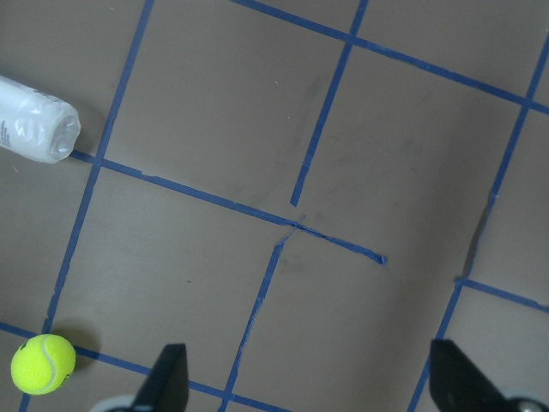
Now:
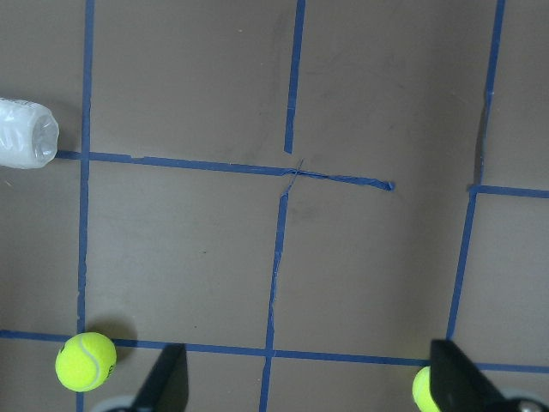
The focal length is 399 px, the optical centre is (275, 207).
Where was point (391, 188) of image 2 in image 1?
[383, 262]
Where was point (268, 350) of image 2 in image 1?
[226, 393]
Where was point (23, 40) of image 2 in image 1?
[69, 40]
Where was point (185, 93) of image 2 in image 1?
[210, 126]
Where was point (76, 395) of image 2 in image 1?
[23, 396]
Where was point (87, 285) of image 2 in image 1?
[65, 286]
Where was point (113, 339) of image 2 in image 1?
[76, 347]
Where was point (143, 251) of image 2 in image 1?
[129, 266]
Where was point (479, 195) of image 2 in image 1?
[464, 288]
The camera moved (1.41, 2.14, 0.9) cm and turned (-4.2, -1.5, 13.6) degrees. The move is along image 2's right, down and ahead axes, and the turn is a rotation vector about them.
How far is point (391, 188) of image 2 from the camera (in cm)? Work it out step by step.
In image 1: (383, 262)
Lens distortion: small
Corrected for the turn = (383, 262) rotated by (4.2, 1.5, -13.6) degrees = (400, 205)
Disparity in y = 205 - 188 = 17 px
Pixels from centre = 205 - 207 = -2 px
Depth = (focal length * move down - pixels from centre * move ahead) / disparity = (399 * 2.14 - (-2) * 0.9) / 17 = (853.86 - (-1.8)) / 17 = 855.66 / 17 = 50.3 cm
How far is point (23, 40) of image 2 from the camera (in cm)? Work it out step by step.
In image 1: (69, 40)
Lens distortion: small
Corrected for the turn = (69, 40) rotated by (4.2, 1.5, -13.6) degrees = (39, 61)
Disparity in y = 61 - 40 = 21 px
Pixels from centre = 61 - 207 = -146 px
Depth = (focal length * move down - pixels from centre * move ahead) / disparity = (399 * 2.14 - (-146) * 0.9) / 21 = (853.86 - (-131.4)) / 21 = 985.26 / 21 = 46.9 cm
